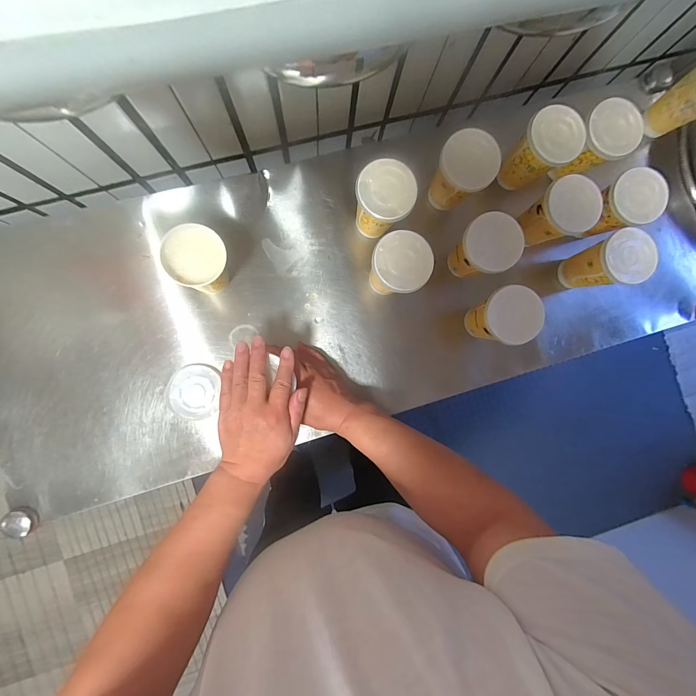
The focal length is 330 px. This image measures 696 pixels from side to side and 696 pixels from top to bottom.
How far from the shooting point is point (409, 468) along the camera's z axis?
15.45 inches

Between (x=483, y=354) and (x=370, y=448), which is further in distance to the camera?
(x=483, y=354)

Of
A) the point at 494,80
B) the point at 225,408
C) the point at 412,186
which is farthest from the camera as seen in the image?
the point at 494,80

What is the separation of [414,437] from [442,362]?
18.6 centimetres

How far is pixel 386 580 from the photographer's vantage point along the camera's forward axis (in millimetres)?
276

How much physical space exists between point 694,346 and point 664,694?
5.451 feet

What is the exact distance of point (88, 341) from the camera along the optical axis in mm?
485

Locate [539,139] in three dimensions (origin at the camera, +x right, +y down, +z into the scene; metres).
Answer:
(0.253, -0.275, 0.434)

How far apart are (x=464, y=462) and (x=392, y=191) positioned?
1.143 feet

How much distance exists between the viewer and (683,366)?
1.335 m

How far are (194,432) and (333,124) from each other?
53.0 cm

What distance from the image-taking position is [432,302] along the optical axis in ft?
1.881

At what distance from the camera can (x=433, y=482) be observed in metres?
0.372

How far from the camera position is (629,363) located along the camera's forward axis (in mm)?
1444

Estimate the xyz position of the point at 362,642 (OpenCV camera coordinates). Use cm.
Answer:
(1.0, 20.7, 23.1)

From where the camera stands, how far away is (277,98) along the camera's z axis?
1.470 feet

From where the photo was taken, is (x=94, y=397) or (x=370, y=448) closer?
(x=370, y=448)

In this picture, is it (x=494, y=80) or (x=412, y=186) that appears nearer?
(x=412, y=186)

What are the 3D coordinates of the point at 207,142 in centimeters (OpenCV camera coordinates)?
(-21.7, -31.7, 50.8)

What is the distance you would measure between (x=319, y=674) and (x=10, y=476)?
51.9 cm

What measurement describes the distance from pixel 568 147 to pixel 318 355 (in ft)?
1.451

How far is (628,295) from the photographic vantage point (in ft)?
1.793

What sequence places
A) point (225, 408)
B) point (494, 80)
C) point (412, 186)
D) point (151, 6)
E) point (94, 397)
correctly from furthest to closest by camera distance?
point (494, 80), point (94, 397), point (412, 186), point (225, 408), point (151, 6)
